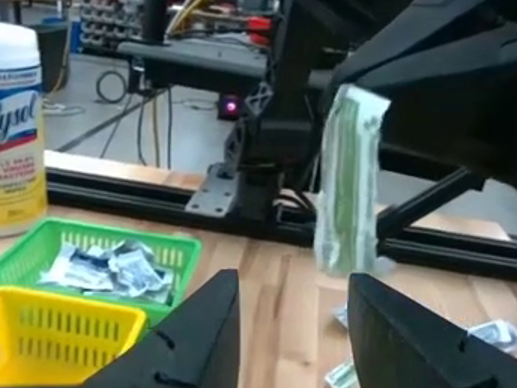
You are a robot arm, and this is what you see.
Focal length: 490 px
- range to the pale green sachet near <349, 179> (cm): 10
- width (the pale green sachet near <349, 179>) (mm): 12
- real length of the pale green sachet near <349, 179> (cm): 4
